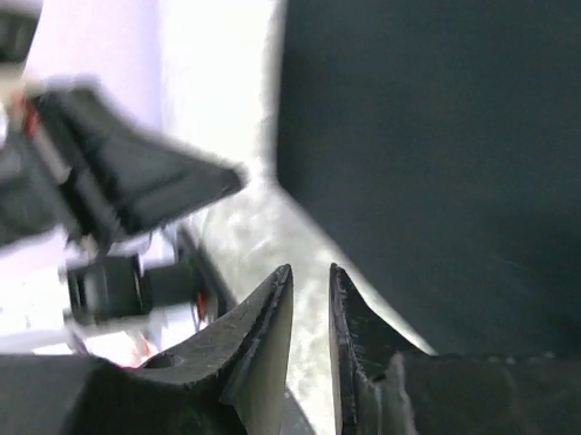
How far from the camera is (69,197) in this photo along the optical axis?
0.284 m

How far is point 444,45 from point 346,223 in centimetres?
11.5

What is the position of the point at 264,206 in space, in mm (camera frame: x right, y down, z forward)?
(-21, -9, 381)

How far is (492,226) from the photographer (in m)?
0.159

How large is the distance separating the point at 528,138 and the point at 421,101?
0.176 ft

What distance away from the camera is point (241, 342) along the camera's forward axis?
0.085 meters

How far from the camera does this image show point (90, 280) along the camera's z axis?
1.743ft

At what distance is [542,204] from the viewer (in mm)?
139

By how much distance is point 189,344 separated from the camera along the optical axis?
3.42 inches

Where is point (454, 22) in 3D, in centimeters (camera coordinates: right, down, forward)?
(5.9, -7.0, 16.2)

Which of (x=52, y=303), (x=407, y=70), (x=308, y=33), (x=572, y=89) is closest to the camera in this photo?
(x=572, y=89)

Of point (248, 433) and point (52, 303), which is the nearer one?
point (248, 433)

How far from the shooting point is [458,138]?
168mm

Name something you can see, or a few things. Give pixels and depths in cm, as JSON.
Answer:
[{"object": "black shirt", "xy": [482, 128], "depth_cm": 15.7}]

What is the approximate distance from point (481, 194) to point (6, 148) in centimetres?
27.5

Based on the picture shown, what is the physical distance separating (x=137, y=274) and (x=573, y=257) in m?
0.506

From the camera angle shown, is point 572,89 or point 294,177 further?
point 294,177

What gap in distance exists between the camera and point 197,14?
49.4cm
